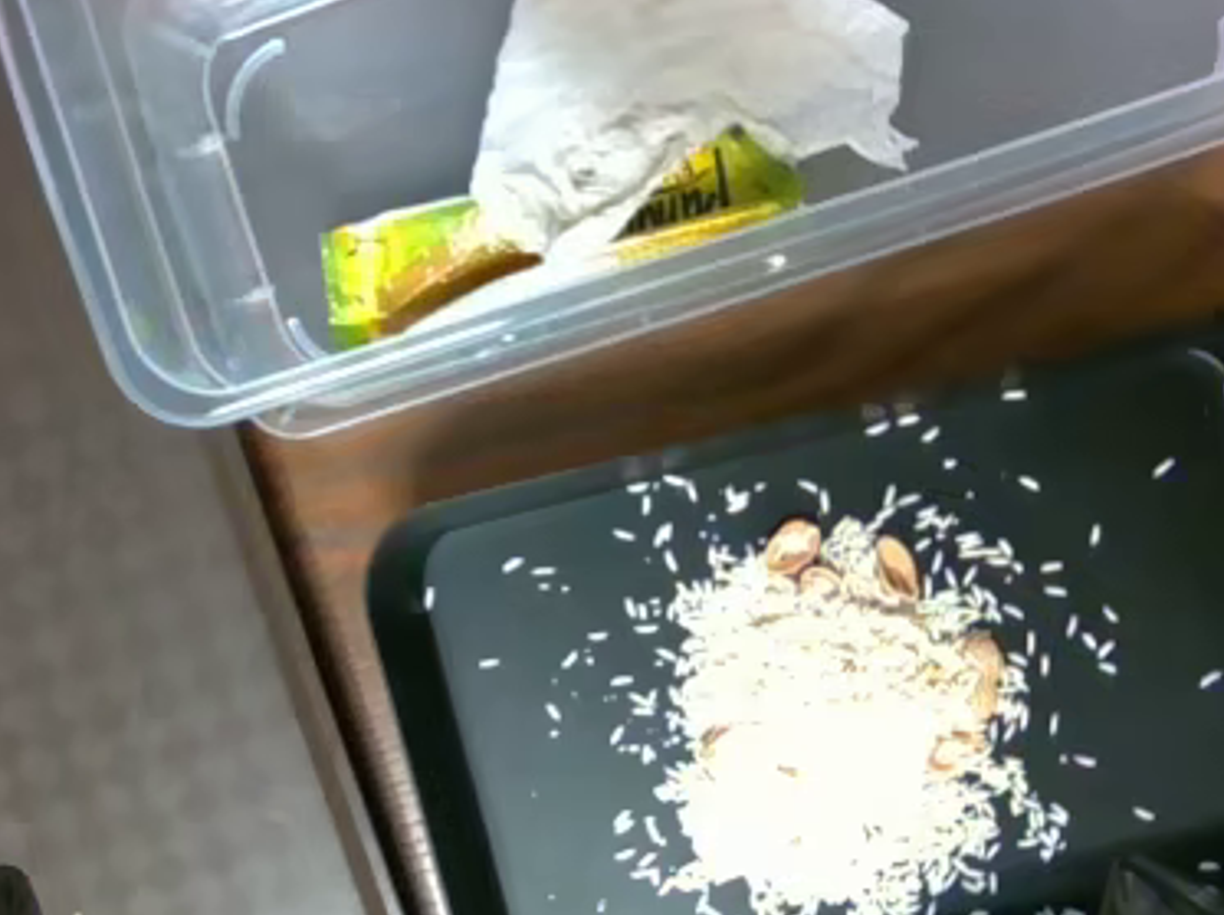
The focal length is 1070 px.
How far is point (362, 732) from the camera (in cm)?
32.9
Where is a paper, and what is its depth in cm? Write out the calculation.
Pixel: (641, 63)
Opposite edges: (487, 121), (890, 121)
Apparent size = 890 − 487 = 403 px
Physical size ≈ 11.2 cm
Depth = focal length × physical size ÷ apparent size = 1070 × 11.2 ÷ 403 = 29.7 cm
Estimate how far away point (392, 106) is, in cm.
30.9
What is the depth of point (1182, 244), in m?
0.314
